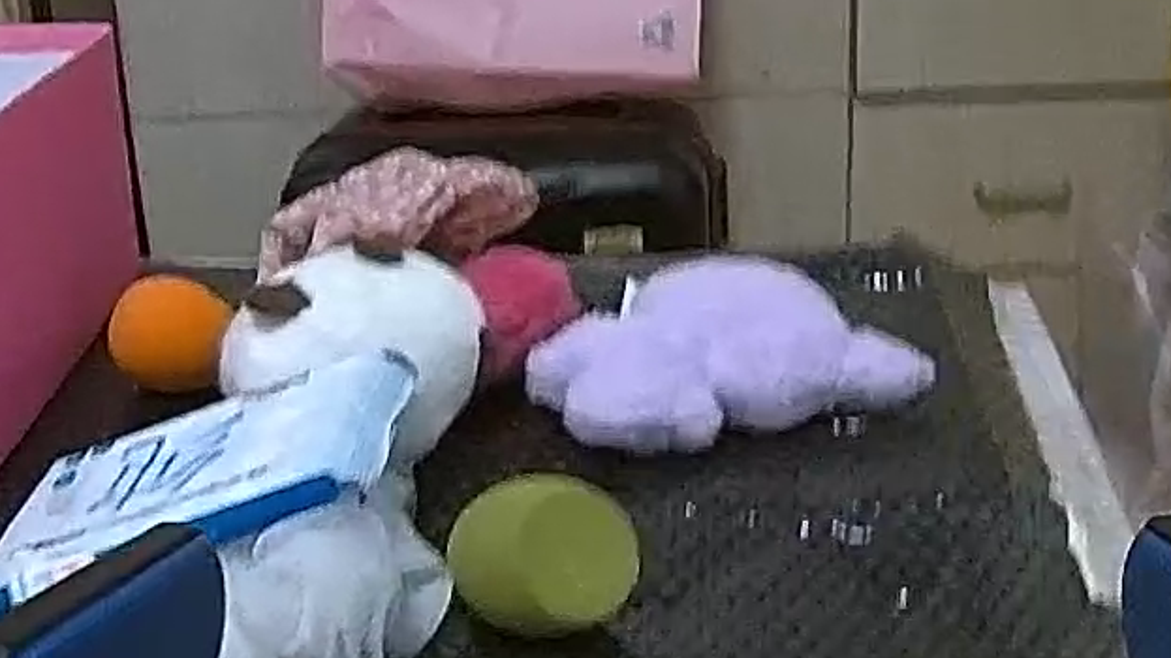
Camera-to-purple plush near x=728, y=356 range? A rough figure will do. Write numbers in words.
forty-three centimetres
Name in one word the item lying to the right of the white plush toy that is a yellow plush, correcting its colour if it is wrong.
Purple
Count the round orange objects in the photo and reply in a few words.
One orange object
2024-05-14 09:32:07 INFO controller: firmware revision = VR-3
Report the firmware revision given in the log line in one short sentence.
The firmware revision is VR-3.
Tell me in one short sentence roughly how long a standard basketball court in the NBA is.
An NBA basketball court is 94 feet long, or about 28.7 metres.
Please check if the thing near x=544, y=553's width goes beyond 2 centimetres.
yep
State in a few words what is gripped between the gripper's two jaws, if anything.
Nothing between them
